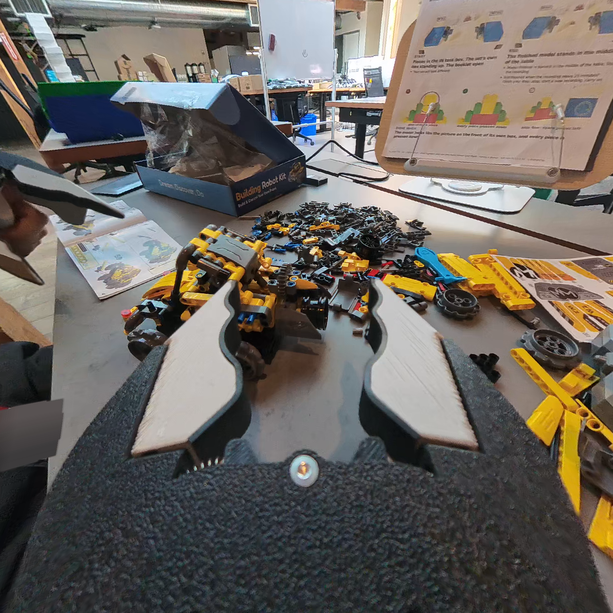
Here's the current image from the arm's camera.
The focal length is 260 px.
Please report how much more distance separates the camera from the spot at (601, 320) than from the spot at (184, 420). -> 17.8 cm
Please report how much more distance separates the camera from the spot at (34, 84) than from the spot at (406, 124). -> 355.9 cm
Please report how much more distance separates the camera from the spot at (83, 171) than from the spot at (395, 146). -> 272.2 cm
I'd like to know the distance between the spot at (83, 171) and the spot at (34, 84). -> 245.9 cm
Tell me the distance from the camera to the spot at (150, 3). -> 491.2 cm
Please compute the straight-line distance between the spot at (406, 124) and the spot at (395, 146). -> 3.5 cm
